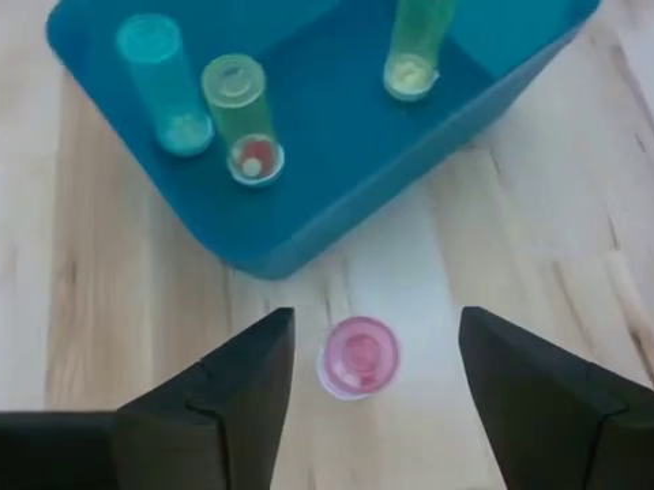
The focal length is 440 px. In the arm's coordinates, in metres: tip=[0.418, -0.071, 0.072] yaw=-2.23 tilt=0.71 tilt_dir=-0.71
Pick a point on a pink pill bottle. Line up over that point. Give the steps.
Pink pill bottle: pixel (360, 357)
Spot straight below the gripper: (369, 335)
Gap right in the image: about -0.004 m
Gap up in the image: about -0.007 m
Image right, in the arm's axes = (cos(yaw), sin(yaw)) = (cos(-2.23), sin(-2.23)) = (-0.612, -0.790)
Image up, in the arm's axes = (-sin(yaw), cos(yaw)) = (0.790, -0.612)
Move = gap right * image right + gap up * image up = -0.004 * (-0.612, -0.790) + (-0.007) * (0.790, -0.612) = (-0.003, 0.007) m
Goal = tip + move = (0.418, -0.071) + (-0.003, 0.007) = (0.415, -0.064) m
Distance to move = sqrt((-0.003)^2 + 0.007^2) = 0.008 m
Lined up before moving (within 0.02 m)? 0.008 < 0.02, so yes
